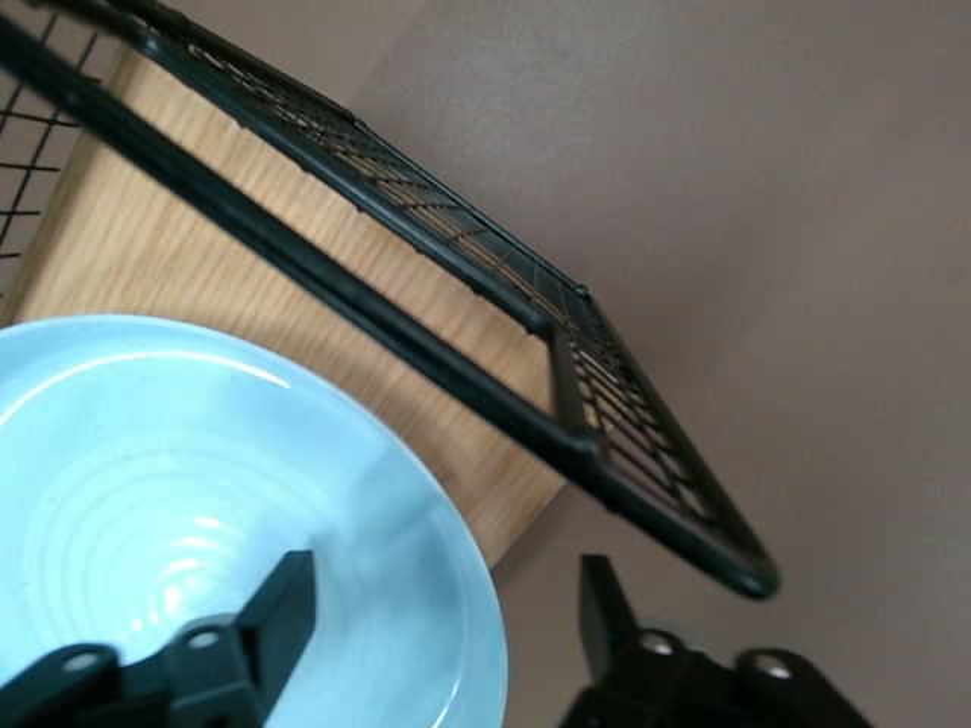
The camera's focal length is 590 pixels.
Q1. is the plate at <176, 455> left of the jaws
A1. yes

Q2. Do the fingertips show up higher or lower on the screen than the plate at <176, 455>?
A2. lower

